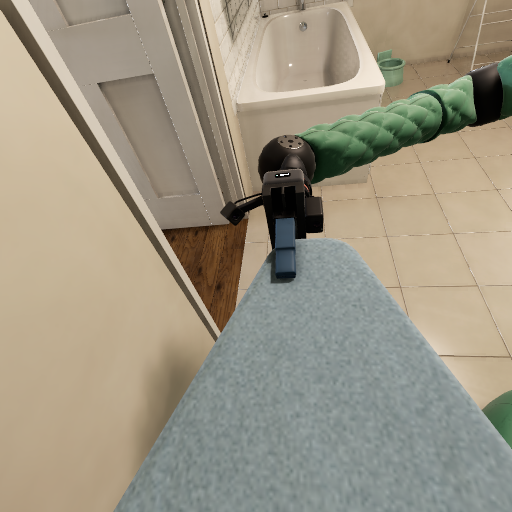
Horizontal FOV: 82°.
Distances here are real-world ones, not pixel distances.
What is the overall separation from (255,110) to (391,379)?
4.969 feet

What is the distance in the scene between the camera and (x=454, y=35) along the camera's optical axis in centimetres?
252.9

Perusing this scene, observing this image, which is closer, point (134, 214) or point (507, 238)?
point (134, 214)

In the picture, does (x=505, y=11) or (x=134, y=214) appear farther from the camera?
(x=505, y=11)

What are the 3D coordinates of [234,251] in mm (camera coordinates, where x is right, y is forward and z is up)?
(-116, 1579, 24)

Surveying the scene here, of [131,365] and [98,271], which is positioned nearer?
[98,271]

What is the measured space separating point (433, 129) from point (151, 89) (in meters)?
1.07

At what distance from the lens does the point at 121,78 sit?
113.4 cm

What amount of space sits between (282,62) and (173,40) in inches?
75.39

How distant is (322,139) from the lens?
0.43m

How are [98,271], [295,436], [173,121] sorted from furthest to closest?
[173,121], [98,271], [295,436]

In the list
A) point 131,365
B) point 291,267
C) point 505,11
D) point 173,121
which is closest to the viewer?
point 291,267

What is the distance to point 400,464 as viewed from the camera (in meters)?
0.19

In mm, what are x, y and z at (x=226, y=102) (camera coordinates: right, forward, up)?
(-134, 1328, 696)

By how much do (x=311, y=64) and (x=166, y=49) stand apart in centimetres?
202.6

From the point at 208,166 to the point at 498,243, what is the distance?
1.40 m

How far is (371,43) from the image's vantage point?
8.604ft

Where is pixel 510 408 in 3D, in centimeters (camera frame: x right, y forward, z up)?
(68.2, 78.5, -40.9)

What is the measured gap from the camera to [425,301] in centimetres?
122.4

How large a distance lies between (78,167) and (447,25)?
332.1 centimetres

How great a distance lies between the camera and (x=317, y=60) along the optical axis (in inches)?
102.61

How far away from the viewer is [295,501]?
18.8cm

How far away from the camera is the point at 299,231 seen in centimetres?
36.5
